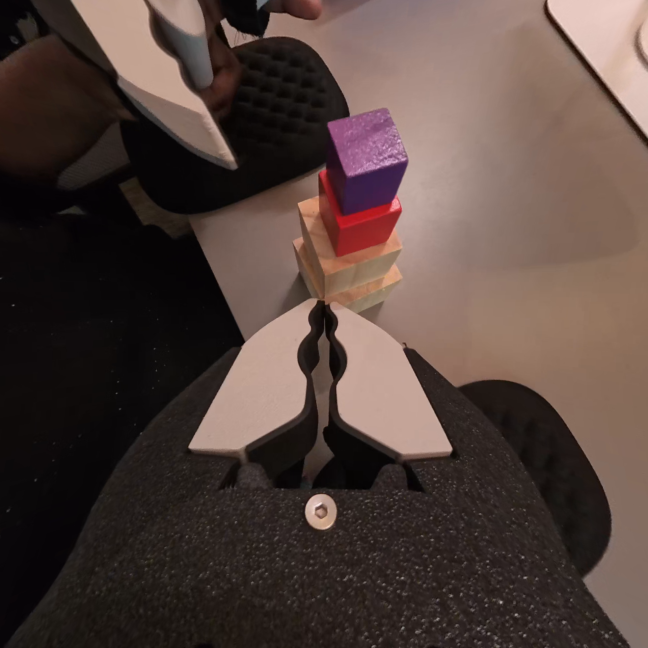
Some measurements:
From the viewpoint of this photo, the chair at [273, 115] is 219 millimeters away.
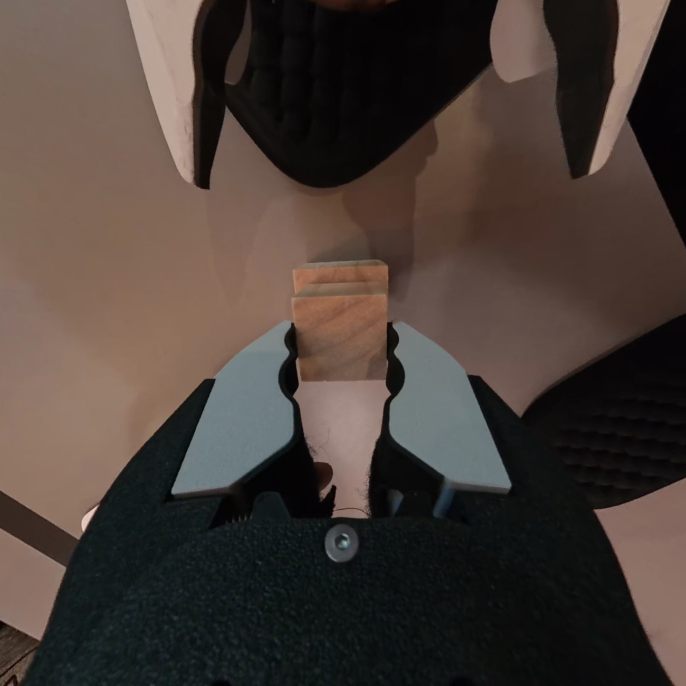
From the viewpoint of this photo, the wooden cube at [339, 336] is 121 millimeters away.
